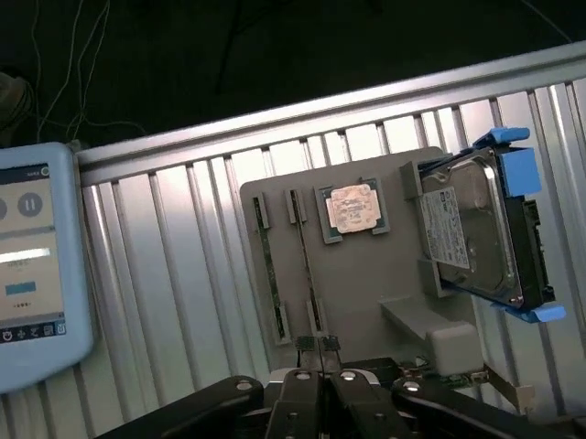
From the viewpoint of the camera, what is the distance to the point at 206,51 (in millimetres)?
1187

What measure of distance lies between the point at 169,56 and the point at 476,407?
1341 mm

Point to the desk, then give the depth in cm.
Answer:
(183,275), 36.5 cm

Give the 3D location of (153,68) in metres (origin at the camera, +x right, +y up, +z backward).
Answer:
(-0.464, 0.522, -1.196)

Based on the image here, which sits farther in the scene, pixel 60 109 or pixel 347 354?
pixel 60 109

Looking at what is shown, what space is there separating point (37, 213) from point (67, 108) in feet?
3.563

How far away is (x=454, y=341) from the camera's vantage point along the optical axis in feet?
0.721

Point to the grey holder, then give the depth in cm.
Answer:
(361,275), 35.6 cm

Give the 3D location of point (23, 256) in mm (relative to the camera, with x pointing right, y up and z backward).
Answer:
(-253, -31, -336)

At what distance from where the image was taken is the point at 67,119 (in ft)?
3.960

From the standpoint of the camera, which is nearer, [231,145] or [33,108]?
[231,145]

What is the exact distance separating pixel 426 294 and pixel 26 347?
15.02 inches

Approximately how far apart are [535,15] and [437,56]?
1.197 feet

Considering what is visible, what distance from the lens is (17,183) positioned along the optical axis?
338mm

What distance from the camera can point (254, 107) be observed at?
1.169m

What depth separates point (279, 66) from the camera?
1172 millimetres

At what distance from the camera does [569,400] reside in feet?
1.179

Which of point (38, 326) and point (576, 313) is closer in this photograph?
point (38, 326)

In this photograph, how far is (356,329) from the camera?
0.354m
